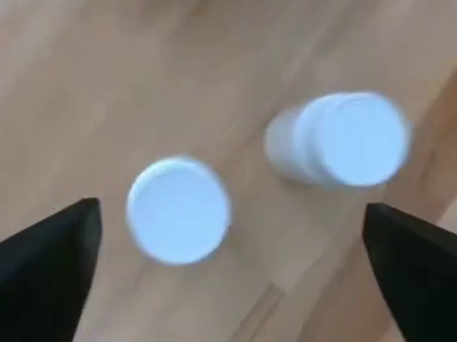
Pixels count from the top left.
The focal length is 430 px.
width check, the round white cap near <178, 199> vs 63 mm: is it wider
nope
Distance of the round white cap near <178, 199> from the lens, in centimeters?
approx. 14.8 cm
